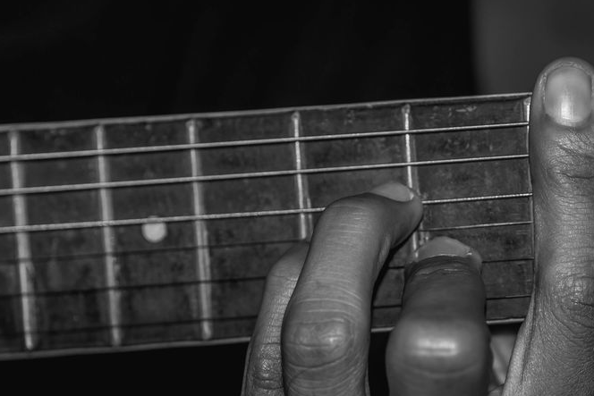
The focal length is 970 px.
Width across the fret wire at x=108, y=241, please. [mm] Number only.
2
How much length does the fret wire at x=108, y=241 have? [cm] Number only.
5.1
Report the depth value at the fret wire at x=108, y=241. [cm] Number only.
22.5
